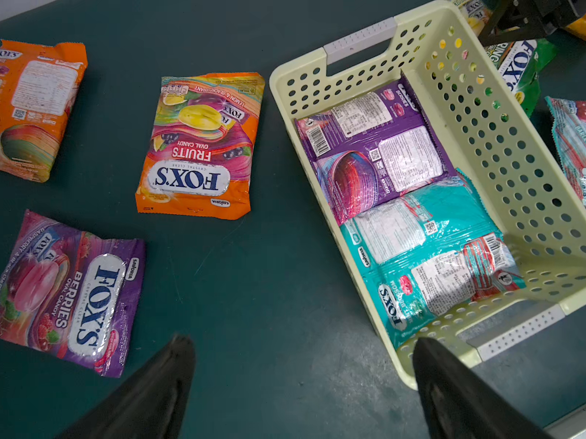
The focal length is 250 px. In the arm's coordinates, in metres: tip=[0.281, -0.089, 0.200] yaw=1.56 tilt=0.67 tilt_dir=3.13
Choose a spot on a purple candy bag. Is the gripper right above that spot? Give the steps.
Purple candy bag: pixel (70, 285)
Where the gripper would land: (303, 295)
Gap right in the image ≈ -0.244 m
Gap up in the image ≈ 0.012 m
Image right, in the arm's axes = (cos(yaw), sin(yaw)) = (cos(1.56), sin(1.56)) = (0.011, 1.000)
Image up, in the arm's axes = (-sin(yaw), cos(yaw)) = (-1.000, 0.011)
Move = gap right × image right + gap up × image up = -0.244 × (0.011, 1.000) + 0.012 × (-1.000, 0.011) = (-0.015, -0.244) m
Target = tip + move = (0.281, -0.089) + (-0.015, -0.244) = (0.266, -0.333) m
Distance to move = √((-0.015)² + (-0.244)²) = 0.244 m
Lined up (within 0.02 m)? 0.244 ≥ 0.02, so no
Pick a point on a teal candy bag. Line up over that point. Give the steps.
Teal candy bag: pixel (431, 255)
Where the gripper would land: (303, 295)
Gap right in the image ≈ 0.135 m
Gap up in the image ≈ 0.041 m
Image right, in the arm's axes = (cos(yaw), sin(yaw)) = (cos(1.56), sin(1.56)) = (0.011, 1.000)
Image up, in the arm's axes = (-sin(yaw), cos(yaw)) = (-1.000, 0.011)
Move = gap right × image right + gap up × image up = 0.135 × (0.011, 1.000) + 0.041 × (-1.000, 0.011) = (-0.040, 0.135) m
Target = tip + move = (0.281, -0.089) + (-0.040, 0.135) = (0.241, 0.046) m
Distance to move = √((-0.040)² + 0.135²) = 0.141 m
Lined up already (within 0.02 m)? 0.141 ≥ 0.02, so no
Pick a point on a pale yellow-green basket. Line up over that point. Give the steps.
Pale yellow-green basket: pixel (565, 258)
Where the gripper would land: (303, 295)
Gap right in the image ≈ 0.254 m
Gap up in the image ≈ 0.038 m
Image right, in the arm's axes = (cos(yaw), sin(yaw)) = (cos(1.56), sin(1.56)) = (0.011, 1.000)
Image up, in the arm's axes = (-sin(yaw), cos(yaw)) = (-1.000, 0.011)
Move = gap right × image right + gap up × image up = 0.254 × (0.011, 1.000) + 0.038 × (-1.000, 0.011) = (-0.035, 0.254) m
Target = tip + move = (0.281, -0.089) + (-0.035, 0.254) = (0.246, 0.165) m
Distance to move = √((-0.035)² + 0.254²) = 0.256 m
Lined up already (within 0.02 m)? 0.256 ≥ 0.02, so no
